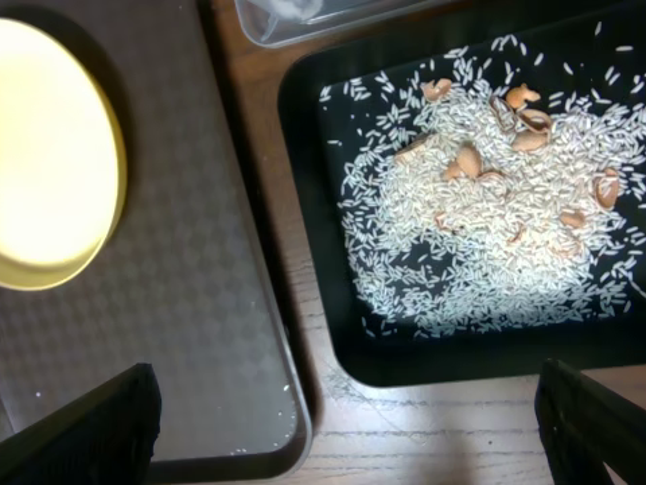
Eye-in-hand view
the yellow plate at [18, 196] side relative to gripper (left/right) - left
